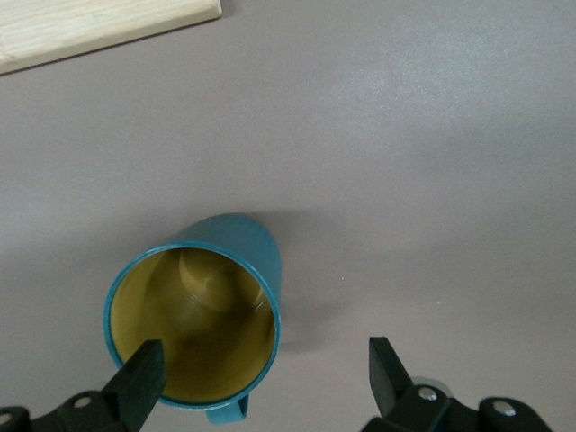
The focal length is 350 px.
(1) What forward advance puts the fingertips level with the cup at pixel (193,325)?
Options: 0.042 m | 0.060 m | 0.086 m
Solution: 0.060 m
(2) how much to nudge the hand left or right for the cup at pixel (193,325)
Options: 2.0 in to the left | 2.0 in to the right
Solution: 2.0 in to the left
